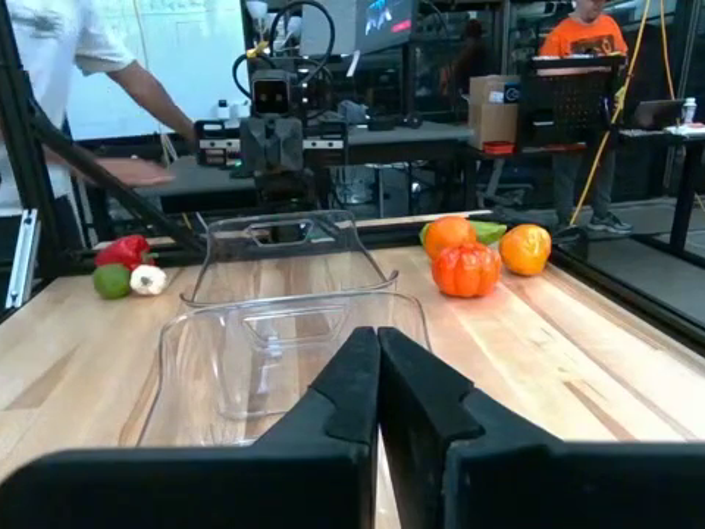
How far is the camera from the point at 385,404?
0.287 feet

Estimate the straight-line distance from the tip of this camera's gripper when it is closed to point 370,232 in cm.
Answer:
70.8

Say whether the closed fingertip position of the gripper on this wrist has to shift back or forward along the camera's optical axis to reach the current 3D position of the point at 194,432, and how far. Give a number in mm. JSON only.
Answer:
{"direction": "forward", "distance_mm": 257}

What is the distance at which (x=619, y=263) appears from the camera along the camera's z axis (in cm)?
261.0

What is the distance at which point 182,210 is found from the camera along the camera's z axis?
1.067m

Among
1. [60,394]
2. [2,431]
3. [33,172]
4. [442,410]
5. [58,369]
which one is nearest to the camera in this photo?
[442,410]

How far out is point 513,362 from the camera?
444 mm

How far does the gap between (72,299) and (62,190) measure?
7.33 inches

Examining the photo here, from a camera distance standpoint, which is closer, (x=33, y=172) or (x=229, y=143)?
(x=229, y=143)

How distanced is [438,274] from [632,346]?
21.8 cm

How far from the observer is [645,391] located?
0.392m

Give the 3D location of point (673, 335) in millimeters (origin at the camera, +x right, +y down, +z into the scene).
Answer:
(312, 70, 470)

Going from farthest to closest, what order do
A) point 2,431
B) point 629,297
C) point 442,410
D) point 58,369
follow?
point 629,297
point 58,369
point 2,431
point 442,410

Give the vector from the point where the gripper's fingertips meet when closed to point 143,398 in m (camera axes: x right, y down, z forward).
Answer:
(-0.192, 0.099, 0.302)

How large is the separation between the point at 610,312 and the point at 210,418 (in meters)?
0.431

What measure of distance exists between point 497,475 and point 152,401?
422 mm

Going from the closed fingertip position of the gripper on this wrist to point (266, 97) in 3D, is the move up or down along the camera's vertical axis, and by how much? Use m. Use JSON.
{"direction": "up", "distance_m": 0.216}

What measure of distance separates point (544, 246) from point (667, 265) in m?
2.379

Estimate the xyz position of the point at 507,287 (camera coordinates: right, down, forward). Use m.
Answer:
(0.196, 0.029, 0.611)

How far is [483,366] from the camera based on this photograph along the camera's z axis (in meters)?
0.441

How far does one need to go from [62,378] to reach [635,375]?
52.4 centimetres

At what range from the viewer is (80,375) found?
0.451 metres

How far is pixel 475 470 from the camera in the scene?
5.1cm

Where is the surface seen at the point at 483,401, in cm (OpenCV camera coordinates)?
(1.9, 2.0, 7.0)

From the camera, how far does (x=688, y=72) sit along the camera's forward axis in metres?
3.098

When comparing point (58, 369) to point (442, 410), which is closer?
point (442, 410)

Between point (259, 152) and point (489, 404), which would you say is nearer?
point (489, 404)
